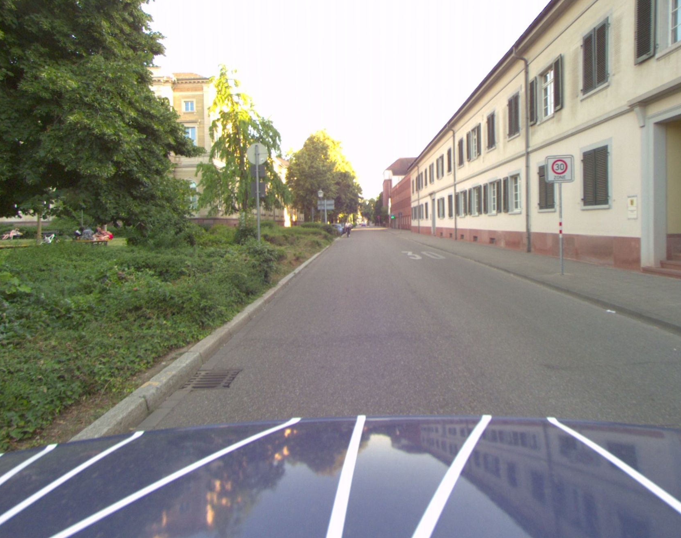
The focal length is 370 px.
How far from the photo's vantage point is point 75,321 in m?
4.71

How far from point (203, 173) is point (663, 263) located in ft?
142

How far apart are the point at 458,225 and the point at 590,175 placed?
1527cm

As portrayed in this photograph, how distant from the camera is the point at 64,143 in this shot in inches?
301

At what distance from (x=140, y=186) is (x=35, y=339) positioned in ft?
19.6

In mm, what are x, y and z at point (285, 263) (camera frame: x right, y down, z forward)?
(-1788, -226, 12465)

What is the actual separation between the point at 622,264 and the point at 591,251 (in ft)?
4.24

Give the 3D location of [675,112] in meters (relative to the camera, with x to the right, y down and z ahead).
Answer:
(7.07, -3.28, 7.08)

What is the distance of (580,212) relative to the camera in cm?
1088

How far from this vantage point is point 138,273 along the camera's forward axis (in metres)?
7.32

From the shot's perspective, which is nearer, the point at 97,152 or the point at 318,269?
the point at 97,152

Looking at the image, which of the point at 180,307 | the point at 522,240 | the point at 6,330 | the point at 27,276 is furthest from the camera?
the point at 522,240

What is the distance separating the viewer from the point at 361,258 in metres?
16.7

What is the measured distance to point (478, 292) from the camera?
338 inches

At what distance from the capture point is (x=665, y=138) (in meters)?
7.73

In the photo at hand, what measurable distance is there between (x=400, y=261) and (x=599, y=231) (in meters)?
6.95

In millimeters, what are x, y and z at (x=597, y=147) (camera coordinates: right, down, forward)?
(7286, -3440, 9748)

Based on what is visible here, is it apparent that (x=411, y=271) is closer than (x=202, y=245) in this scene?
Yes

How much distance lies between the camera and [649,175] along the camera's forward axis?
800cm

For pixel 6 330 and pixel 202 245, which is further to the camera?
pixel 202 245

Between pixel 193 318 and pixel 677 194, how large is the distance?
1032 cm

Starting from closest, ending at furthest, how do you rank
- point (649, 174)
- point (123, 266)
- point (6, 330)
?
point (6, 330)
point (123, 266)
point (649, 174)

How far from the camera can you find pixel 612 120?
8.97m
